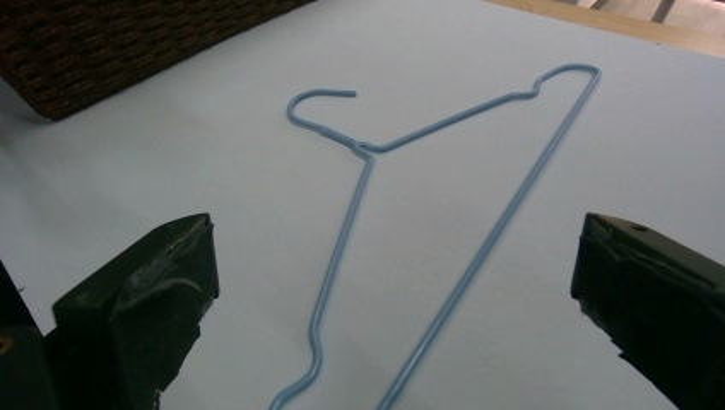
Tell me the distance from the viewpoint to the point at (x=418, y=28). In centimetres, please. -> 39.8cm
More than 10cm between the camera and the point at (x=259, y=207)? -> Yes
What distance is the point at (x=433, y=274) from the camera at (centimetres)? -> 20.6cm
